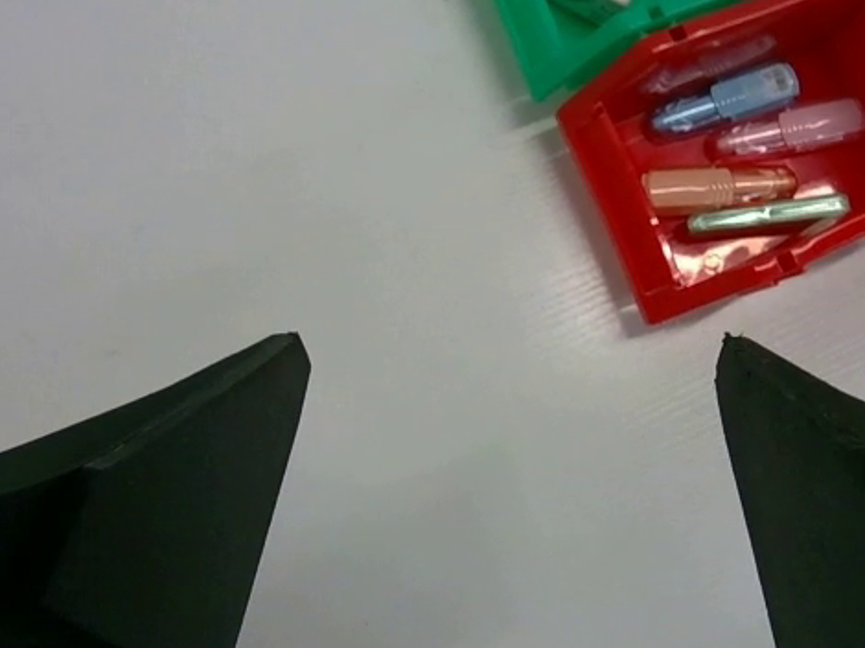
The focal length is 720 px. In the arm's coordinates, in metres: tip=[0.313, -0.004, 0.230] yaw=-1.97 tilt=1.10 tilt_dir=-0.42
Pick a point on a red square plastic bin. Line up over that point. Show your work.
Red square plastic bin: pixel (864, 30)
Where the gripper would land: (504, 398)
Gap right in the picture ≈ 0.186 m
Gap up in the picture ≈ 0.184 m
Picture right, in the arm's axes = (cos(yaw), sin(yaw)) = (cos(-1.97), sin(-1.97)) = (-0.389, -0.921)
Picture up, in the arm's axes = (-sin(yaw), cos(yaw)) = (0.921, -0.389)
Move = gap right × picture right + gap up × picture up = 0.186 × (-0.389, -0.921) + 0.184 × (0.921, -0.389) = (0.097, -0.243) m
New position = tip + move = (0.313, -0.004) + (0.097, -0.243) = (0.410, -0.247) m
Length of the move = √(0.097² + (-0.243)²) = 0.262 m
Already lined up (within 0.02 m)? 0.262 ≥ 0.02, so no
